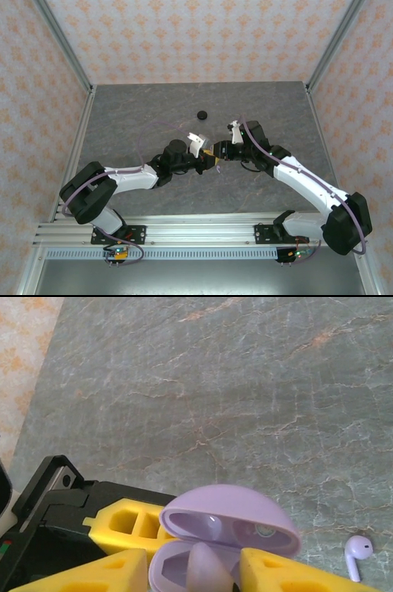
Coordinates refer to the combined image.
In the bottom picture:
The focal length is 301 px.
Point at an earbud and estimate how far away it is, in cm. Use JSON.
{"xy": [209, 570], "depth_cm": 9.2}
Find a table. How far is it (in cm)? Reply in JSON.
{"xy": [251, 359], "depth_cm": 30.3}
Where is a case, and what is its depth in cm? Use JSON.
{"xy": [168, 563], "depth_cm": 10.3}
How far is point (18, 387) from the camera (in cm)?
65.6
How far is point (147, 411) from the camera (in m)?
0.381
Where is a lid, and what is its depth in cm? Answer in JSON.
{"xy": [229, 517], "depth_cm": 9.4}
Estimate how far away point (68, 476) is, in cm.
15.1
